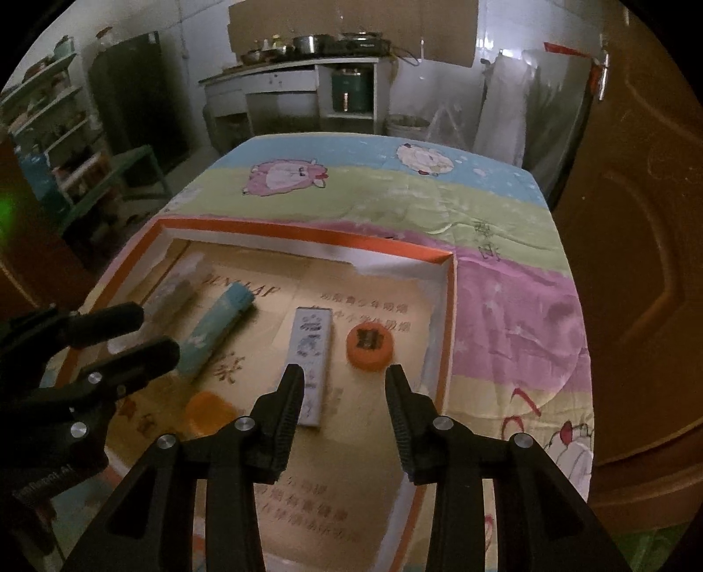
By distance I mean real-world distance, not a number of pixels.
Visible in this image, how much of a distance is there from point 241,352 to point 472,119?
1.939 m

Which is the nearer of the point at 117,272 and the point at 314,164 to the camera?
the point at 117,272

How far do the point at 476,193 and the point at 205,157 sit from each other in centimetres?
248.1

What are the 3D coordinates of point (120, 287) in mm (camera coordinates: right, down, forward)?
(-231, -15, 206)

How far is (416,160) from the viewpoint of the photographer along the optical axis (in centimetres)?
34.4

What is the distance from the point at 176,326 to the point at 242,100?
1.784 meters

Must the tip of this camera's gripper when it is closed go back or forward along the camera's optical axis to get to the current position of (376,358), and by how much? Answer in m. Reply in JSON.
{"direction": "forward", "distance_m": 0.031}

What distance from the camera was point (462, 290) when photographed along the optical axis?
0.207 m

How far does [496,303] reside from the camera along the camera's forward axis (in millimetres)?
199

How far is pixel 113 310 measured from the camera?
0.116 m

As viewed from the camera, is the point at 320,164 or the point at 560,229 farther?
the point at 560,229

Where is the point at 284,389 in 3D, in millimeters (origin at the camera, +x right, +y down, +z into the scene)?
(-25, 35, 103)

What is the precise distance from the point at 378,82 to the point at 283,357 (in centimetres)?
152.1

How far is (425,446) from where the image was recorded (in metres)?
0.072

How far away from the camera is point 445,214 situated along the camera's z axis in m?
0.268

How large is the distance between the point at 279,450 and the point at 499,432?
5.58 inches

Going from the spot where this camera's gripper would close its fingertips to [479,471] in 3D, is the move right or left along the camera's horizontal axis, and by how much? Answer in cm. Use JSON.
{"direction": "right", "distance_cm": 3.4}

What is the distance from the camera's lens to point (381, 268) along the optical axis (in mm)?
211

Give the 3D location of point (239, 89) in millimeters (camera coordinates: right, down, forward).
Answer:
(-670, -1332, 1223)

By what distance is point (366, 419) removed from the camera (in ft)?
0.495

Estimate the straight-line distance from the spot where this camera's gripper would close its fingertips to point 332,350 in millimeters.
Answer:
49

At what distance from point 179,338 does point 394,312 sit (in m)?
0.170

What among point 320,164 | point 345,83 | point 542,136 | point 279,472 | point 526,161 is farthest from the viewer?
point 345,83

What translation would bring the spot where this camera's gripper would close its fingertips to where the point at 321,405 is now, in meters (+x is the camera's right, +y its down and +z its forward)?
(-0.015, 0.023, 0.018)

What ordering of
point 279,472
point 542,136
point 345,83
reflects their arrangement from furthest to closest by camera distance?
point 345,83, point 542,136, point 279,472

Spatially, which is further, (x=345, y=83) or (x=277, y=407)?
(x=345, y=83)

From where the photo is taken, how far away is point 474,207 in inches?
10.84
